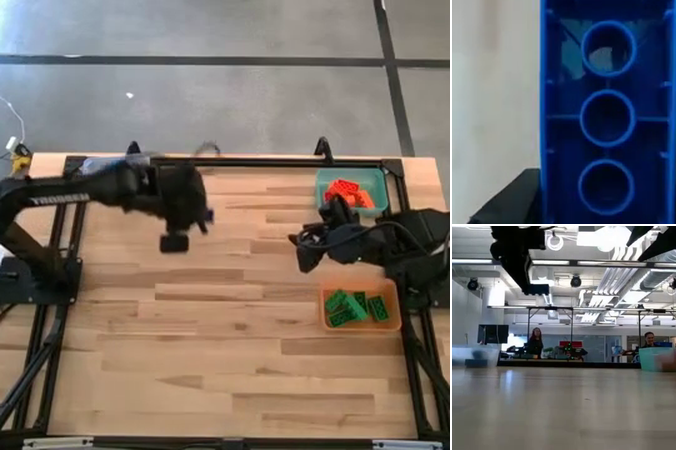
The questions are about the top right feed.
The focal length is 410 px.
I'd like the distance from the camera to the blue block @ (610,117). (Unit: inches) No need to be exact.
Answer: That's 4 in.
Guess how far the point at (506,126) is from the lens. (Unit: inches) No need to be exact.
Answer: It's 12 in away.
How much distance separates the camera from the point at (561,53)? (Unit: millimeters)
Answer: Somewhere near 100 mm.
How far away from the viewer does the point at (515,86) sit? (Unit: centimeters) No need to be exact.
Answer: About 32 cm from the camera.
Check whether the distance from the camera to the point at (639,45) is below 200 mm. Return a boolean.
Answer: True
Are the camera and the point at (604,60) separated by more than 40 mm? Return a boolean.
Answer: True
